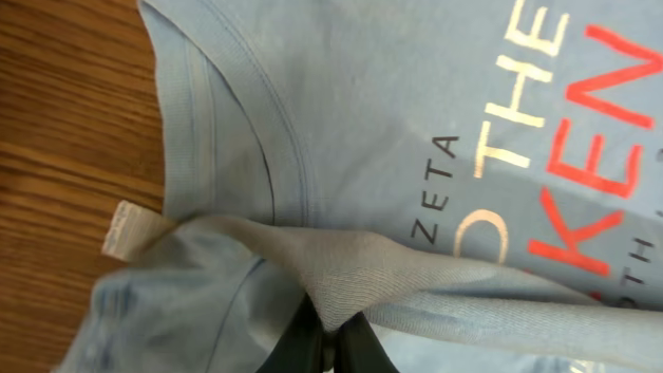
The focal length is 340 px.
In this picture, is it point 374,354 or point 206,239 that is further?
point 206,239

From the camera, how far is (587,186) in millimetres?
191

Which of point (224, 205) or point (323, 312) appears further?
point (224, 205)

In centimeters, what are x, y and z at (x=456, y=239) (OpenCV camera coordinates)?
(6.7, 2.8, 18.2)

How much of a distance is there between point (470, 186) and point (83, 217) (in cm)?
19.2

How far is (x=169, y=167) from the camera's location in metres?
0.162

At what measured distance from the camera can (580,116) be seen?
18.8cm

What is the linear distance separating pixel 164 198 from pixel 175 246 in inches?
0.96

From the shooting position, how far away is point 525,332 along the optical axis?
0.581ft

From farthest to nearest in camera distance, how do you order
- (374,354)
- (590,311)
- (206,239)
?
(590,311) → (206,239) → (374,354)

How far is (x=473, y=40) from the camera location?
17.7 centimetres

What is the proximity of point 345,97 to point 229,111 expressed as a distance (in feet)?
0.186

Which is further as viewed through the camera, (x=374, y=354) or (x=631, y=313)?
(x=631, y=313)

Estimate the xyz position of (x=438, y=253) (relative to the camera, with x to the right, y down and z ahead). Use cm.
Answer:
(5.7, 3.5, 18.2)

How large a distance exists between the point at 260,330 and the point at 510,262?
0.137 meters

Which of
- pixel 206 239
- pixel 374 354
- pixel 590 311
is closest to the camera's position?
pixel 374 354

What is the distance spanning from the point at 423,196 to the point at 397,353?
0.081m

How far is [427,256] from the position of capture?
174 mm

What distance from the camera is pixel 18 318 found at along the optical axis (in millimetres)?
159

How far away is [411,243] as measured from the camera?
17.9cm

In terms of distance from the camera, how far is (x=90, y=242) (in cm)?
16.1

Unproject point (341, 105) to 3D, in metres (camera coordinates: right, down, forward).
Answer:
(0.005, -0.040, 0.170)

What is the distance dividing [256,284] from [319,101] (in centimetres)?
9.2
